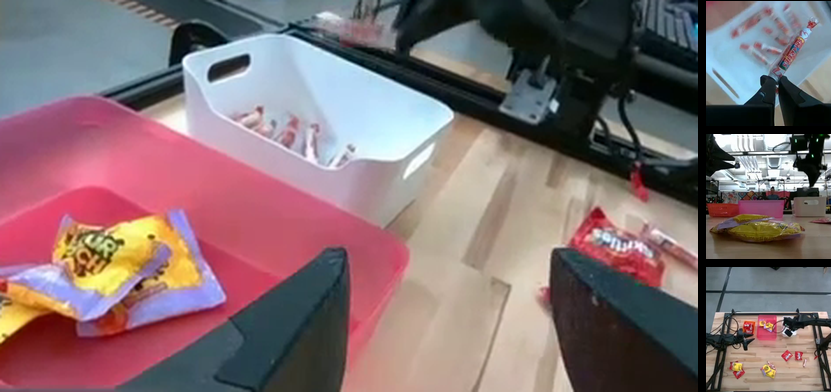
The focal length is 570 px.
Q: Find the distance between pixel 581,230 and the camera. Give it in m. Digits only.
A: 0.501
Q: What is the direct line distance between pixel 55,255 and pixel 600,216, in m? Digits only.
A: 0.442
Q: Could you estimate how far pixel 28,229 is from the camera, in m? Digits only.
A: 0.379
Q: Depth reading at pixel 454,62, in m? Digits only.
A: 0.785
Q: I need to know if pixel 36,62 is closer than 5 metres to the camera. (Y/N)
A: Y.
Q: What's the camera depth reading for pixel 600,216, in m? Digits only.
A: 0.520
